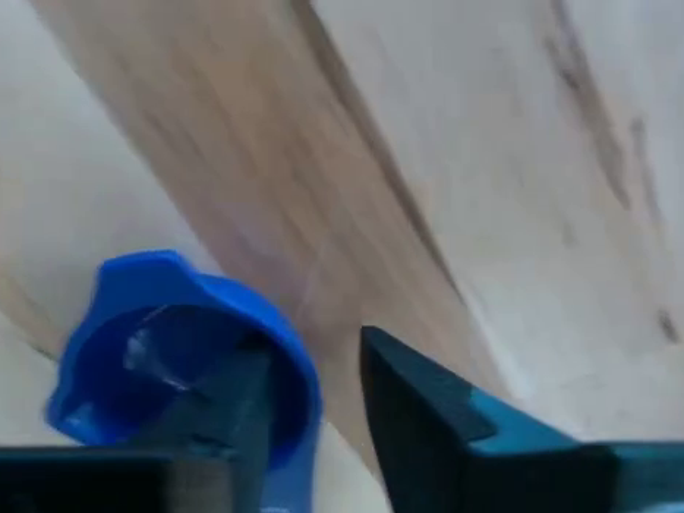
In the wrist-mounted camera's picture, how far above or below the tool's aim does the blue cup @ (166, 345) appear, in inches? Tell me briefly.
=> You need 0.1in up.
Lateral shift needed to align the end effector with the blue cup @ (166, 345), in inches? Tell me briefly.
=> Maybe 1.4in left.
